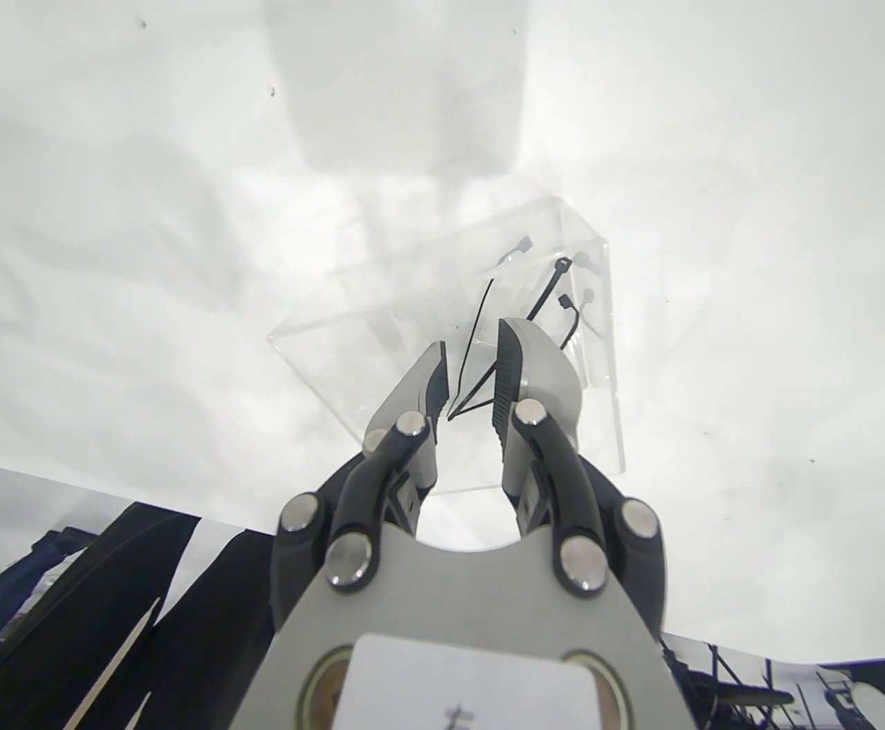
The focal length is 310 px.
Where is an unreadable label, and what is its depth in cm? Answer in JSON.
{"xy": [458, 684], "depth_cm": 4.7}
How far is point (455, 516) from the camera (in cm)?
22.7
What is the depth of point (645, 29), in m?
0.076
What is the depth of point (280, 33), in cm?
8.0
